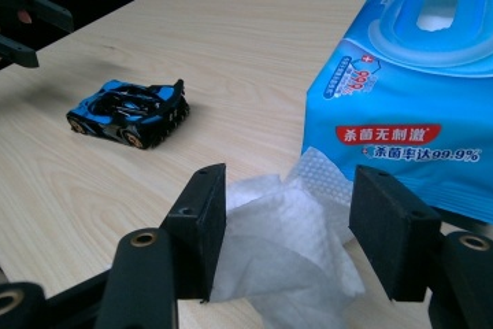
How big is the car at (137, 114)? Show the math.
Actual size ≈ 12.7 cm
Endpoints: (67, 114), (188, 114)
Apparent size = 188 - 67 = 121 px
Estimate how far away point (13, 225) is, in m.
0.242
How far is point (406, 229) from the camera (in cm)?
6.9
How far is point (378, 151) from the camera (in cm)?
15.7
